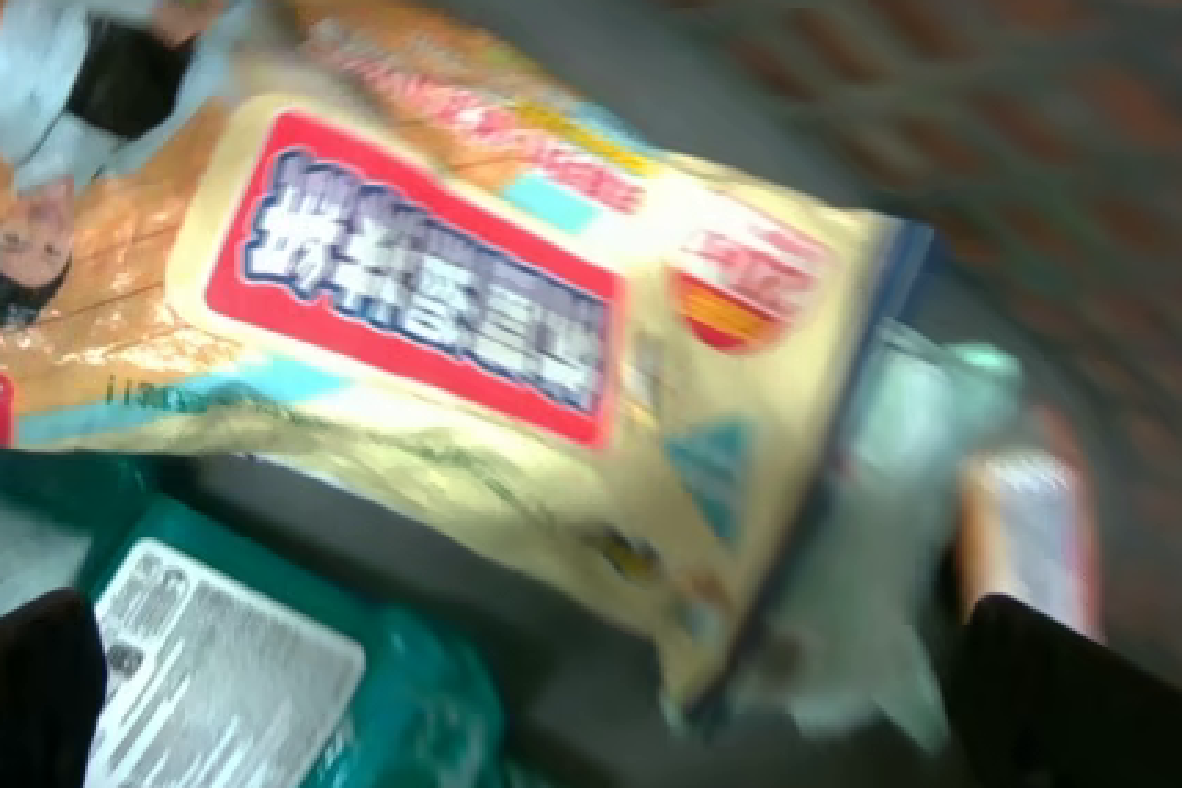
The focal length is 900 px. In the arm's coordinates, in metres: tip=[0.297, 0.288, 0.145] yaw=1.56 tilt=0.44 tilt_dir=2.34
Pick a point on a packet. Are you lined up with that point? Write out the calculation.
Packet: at (290, 241)
Where the gripper would land: (373, 431)
Gap right in the image ≈ -0.015 m
Gap up in the image ≈ 0.039 m
Image right, in the arm's axes = (cos(yaw), sin(yaw)) = (cos(1.56), sin(1.56)) = (0.011, 1.000)
Image up, in the arm's axes = (-sin(yaw), cos(yaw)) = (-1.000, 0.011)
Move = gap right × image right + gap up × image up = -0.015 × (0.011, 1.000) + 0.039 × (-1.000, 0.011) = (-0.039, -0.015) m
Goal = tip + move = (0.297, 0.288) + (-0.039, -0.015) = (0.258, 0.273) m
Distance to move = √((-0.039)² + (-0.015)²) = 0.042 m
Lined up (within 0.02 m)? 0.042 ≥ 0.02, so no
